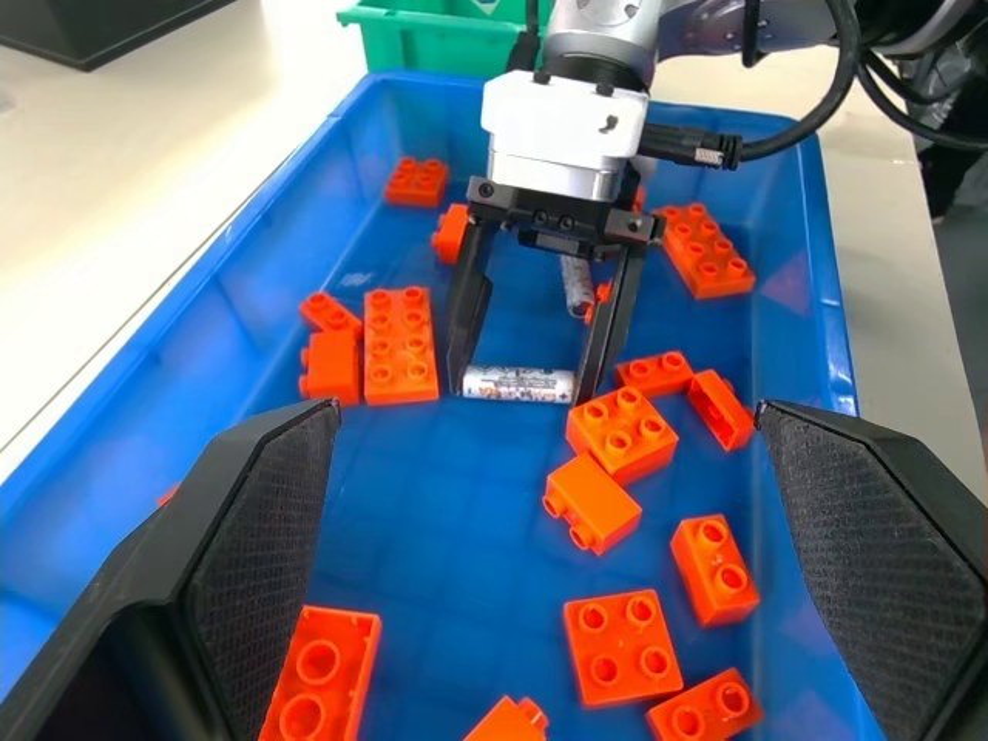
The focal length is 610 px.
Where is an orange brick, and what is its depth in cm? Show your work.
Location: (622, 652)
Edge pixels: (571, 657), (668, 637)
Apparent span = sqrt((668 - 571)^2 + (657 - 637)^2) = 99 px
True span ≈ 3.0 cm
Distance from the camera = focal length * true span / apparent span = 610 * 3.0 / 99 = 18.5 cm
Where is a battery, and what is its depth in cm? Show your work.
Location: (485, 382)
Edge pixels: (463, 380), (573, 387)
Apparent span = sqrt((573 - 463)^2 + (387 - 380)^2) = 110 px
True span ≈ 4.4 cm
Distance from the camera = focal length * true span / apparent span = 610 * 4.4 / 110 = 24.4 cm
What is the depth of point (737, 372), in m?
0.259
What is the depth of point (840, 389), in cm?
18.5
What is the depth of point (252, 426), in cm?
8.0
